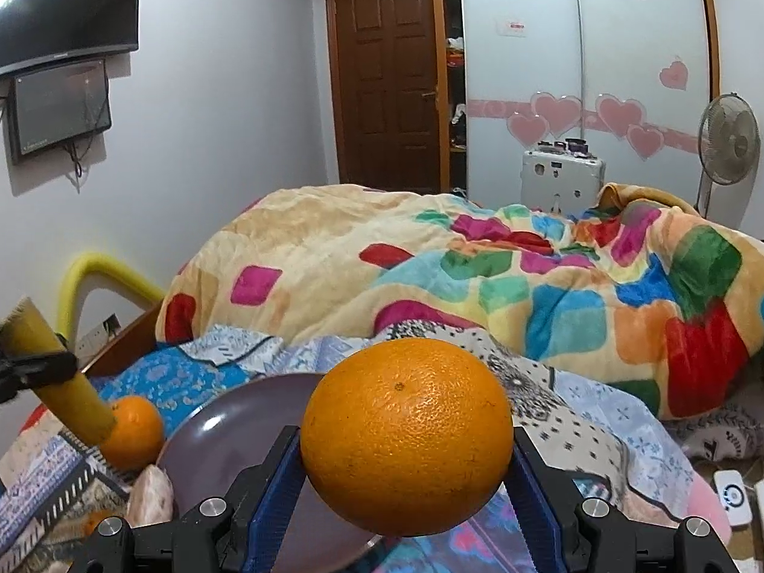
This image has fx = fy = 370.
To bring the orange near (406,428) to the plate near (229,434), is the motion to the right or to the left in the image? left
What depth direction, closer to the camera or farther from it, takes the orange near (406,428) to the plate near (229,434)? farther
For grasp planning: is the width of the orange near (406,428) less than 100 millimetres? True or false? true
